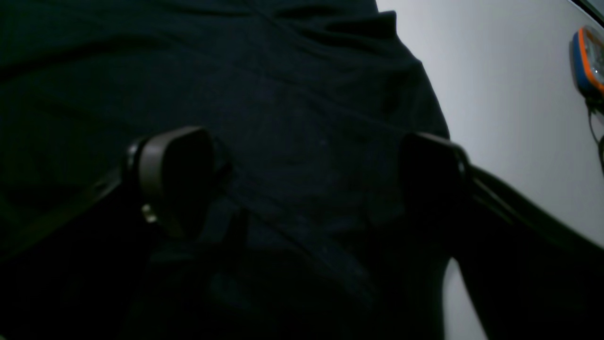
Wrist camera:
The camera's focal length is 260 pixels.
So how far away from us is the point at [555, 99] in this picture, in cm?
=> It's about 30.2 centimetres away.
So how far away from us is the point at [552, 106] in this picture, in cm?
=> It's about 29.8 centimetres away.
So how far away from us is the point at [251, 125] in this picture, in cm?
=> It's about 20.5 centimetres away.
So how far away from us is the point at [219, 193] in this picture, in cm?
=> It's about 18.7 centimetres away.
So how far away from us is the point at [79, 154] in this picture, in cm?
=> It's about 17.3 centimetres away.
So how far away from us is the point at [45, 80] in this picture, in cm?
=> It's about 18.5 centimetres away.
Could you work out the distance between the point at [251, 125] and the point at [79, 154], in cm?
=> Roughly 11.8 centimetres in a straight line.
